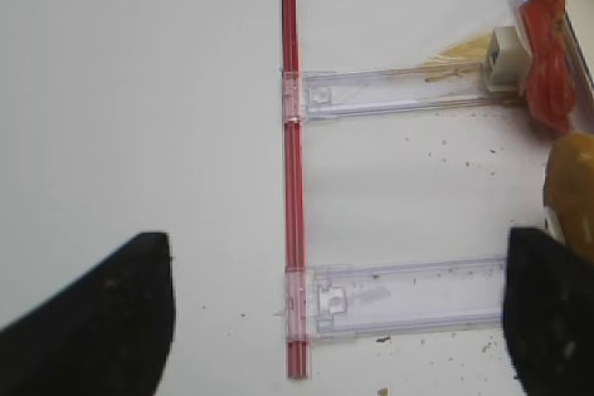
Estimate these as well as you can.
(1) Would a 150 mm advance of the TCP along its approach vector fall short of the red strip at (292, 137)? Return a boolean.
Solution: true
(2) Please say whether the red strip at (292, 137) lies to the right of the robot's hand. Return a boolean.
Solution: false
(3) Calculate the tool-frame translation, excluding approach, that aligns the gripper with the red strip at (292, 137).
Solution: left 25 mm and down 77 mm
